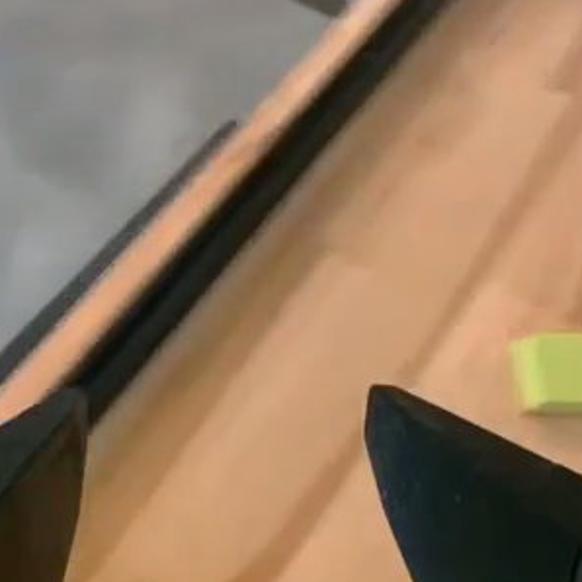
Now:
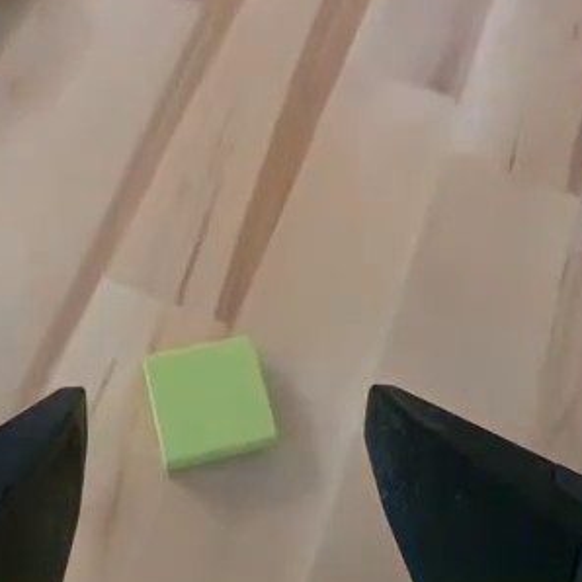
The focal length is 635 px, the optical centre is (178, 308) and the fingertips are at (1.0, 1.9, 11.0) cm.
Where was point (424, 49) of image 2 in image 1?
out of view
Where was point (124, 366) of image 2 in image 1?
[496, 340]
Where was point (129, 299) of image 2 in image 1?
[502, 297]
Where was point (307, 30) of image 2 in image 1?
out of view
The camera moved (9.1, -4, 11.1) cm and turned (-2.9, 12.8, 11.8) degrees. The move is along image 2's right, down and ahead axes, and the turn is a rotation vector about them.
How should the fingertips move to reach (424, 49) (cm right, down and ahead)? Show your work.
In image 1: out of view, so can't triangulate
Depth by eye: about 23.8 cm
Right of the camera = (x - centre x) * depth / focal length = (424 - 178) * 23.8 / 635 = 9.2 cm
Down from the camera = (y - centre y) * depth / focal length = (49 - 308) * 23.8 / 635 = -9.7 cm
Offset = (right, down, depth) - fingertips = (9.2, -9.7, 23.8) - (1.0, 1.9, 11.0) = (8.2, -11.6, 12.8) cm
Between the fingers? no
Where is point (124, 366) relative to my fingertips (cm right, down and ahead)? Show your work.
In image 1: (496, 340)
Lens distortion: small
With the camera's turn undone = (496, 340) rotated by (2.9, -12.8, -11.8) degrees = (332, 260)
Parallax in x = 332 - 124 = 208 px
Pixels from centre = 332 - 178 = 154 px
Depth = (focal length * move right - pixels from centre * move ahead) / parallax = (635 * 9.1 - 154 * 11.1) / 208 = (5778.5 - 1709.4) / 208 = 4069.1 / 208 = 19.6 cm
Right of the camera = (x - centre x) * depth / focal length = (124 - 178) * 19.6 / 635 = -1.7 cm
Down from the camera = (y - centre y) * depth / focal length = (366 - 308) * 19.6 / 635 = 1.8 cm
Offset = (right, down, depth) - fingertips = (-1.7, 1.8, 19.6) - (1.0, 1.9, 11.0) = (-2.7, -0.1, 8.6) cm
Between the fingers? no
